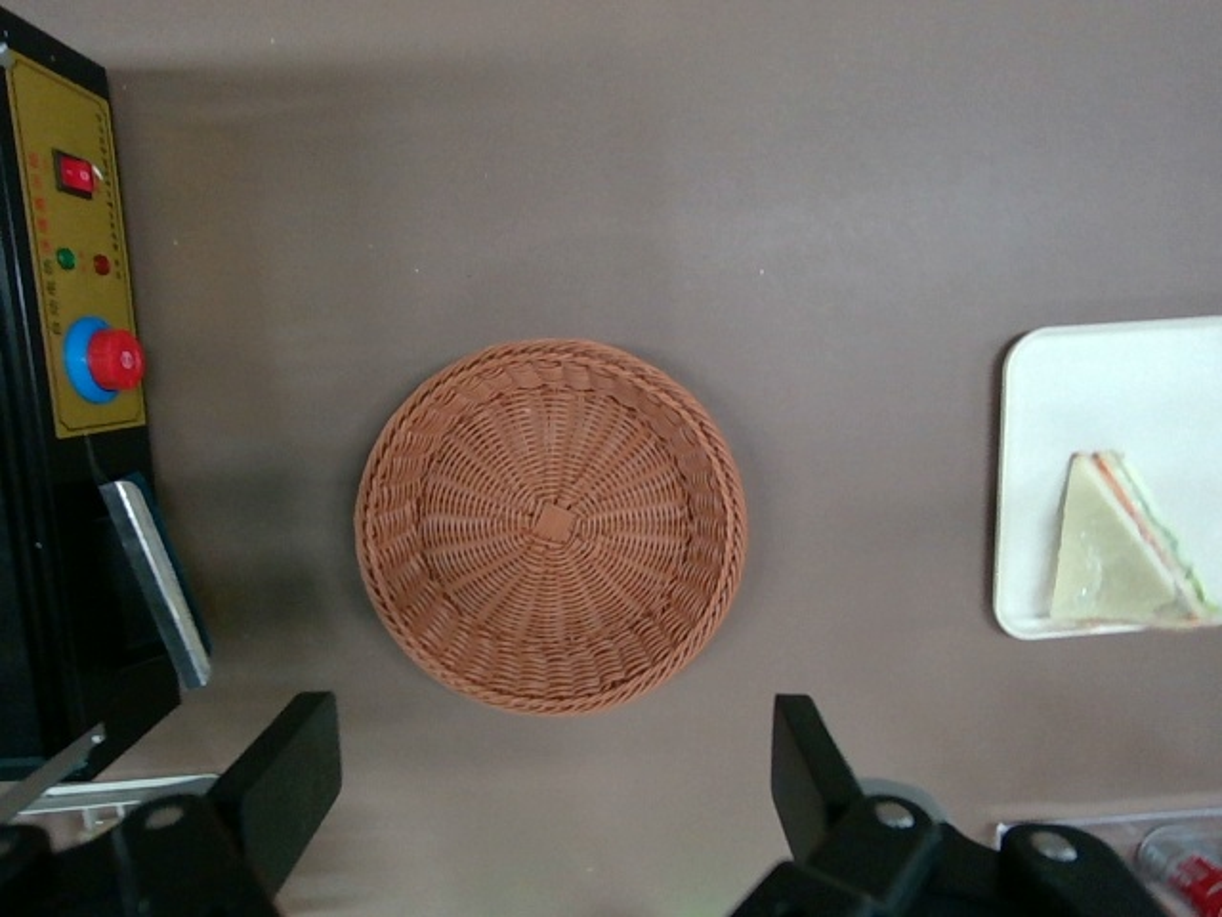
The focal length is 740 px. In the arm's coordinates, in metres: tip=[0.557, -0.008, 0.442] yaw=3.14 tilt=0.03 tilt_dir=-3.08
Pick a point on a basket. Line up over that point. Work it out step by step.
Basket: pixel (554, 514)
Going straight down, the gripper lands at: (582, 446)
Error right in the picture ≈ -0.023 m
Error up in the picture ≈ -0.054 m
Picture right, in the arm's axes = (cos(yaw), sin(yaw)) = (cos(3.14), sin(3.14)) = (-1.000, 0.002)
Picture up, in the arm's axes = (-sin(yaw), cos(yaw)) = (-0.002, -1.000)
Move = error right * picture right + error up * picture up = -0.023 * (-1.000, 0.002) + (-0.054) * (-0.002, -1.000) = (0.023, 0.054) m
New position = tip + move = (0.557, -0.008) + (0.023, 0.054) = (0.580, 0.046) m
Length of the move = sqrt(0.023^2 + 0.054^2) = 0.059 m
Lined up to begin with (within 0.02 m)? 0.059 >= 0.02, so no
